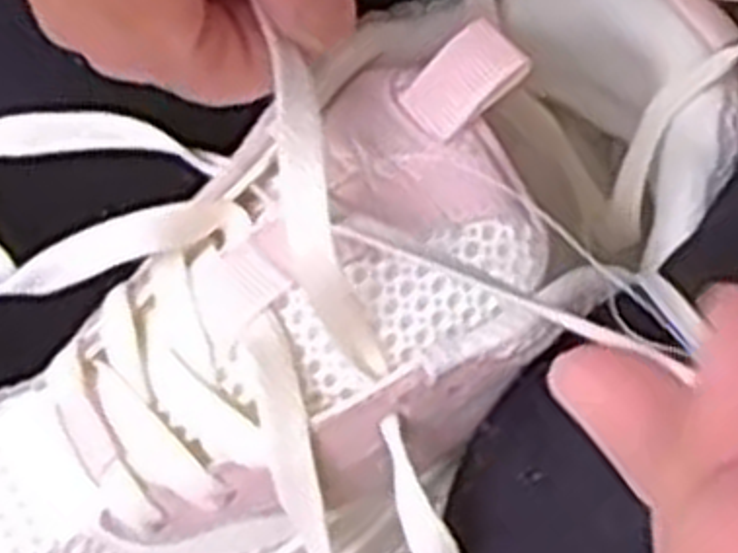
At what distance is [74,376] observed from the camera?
1.001 feet

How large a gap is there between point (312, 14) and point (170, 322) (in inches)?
2.67

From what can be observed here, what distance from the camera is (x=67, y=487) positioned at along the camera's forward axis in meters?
0.298

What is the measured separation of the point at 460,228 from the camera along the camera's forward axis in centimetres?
28.6

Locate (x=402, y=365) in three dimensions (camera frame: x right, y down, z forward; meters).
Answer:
(0.006, 0.017, 0.284)

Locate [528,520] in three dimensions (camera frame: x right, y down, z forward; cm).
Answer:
(3.1, 4.7, 28.2)

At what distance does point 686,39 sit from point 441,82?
57 mm

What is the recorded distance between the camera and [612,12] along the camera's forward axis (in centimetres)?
32.0

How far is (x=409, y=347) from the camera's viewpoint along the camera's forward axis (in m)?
0.286

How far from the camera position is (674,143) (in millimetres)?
313

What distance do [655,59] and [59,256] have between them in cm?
13.1

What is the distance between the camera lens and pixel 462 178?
0.943ft

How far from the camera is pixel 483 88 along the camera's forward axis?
0.289 metres

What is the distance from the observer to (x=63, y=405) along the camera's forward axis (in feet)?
0.996

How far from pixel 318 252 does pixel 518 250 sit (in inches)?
1.65

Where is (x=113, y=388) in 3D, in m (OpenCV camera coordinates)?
(-0.050, 0.022, 0.300)
